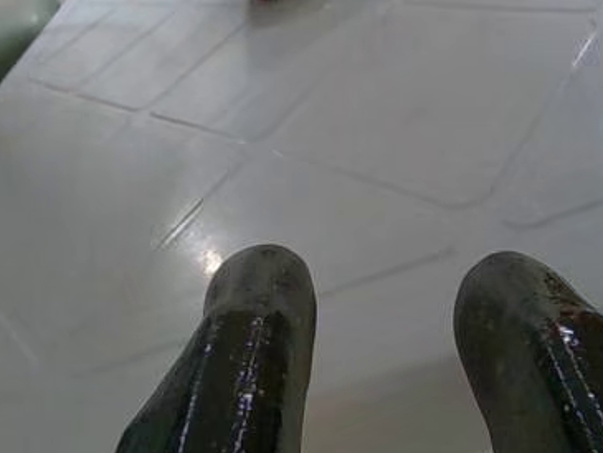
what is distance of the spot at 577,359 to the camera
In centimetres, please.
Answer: 6.8 centimetres
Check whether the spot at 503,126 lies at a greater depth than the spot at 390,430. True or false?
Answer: True
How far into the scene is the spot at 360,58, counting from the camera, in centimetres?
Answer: 30.0 centimetres
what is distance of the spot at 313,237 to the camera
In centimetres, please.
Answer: 21.3 centimetres
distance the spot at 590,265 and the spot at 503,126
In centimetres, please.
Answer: 7.1 centimetres
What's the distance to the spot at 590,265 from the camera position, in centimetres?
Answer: 15.6 centimetres
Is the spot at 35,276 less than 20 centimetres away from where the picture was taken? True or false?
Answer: False
